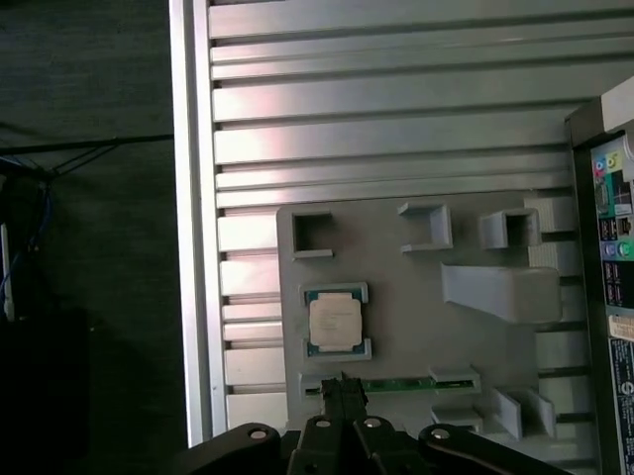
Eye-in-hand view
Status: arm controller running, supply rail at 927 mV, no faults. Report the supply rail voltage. 927 mV
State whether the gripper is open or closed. Closed
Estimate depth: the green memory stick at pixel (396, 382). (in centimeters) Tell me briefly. Looks like 33.1 centimetres.
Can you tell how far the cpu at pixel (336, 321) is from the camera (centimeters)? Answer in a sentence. It's about 32.8 centimetres away.
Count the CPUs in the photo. One
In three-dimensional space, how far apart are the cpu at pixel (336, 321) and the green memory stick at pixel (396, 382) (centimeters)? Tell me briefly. Around 7.4 centimetres.
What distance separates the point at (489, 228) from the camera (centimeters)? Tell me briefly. About 32.3 centimetres from the camera.
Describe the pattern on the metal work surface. It has long parallel grooves running across it.
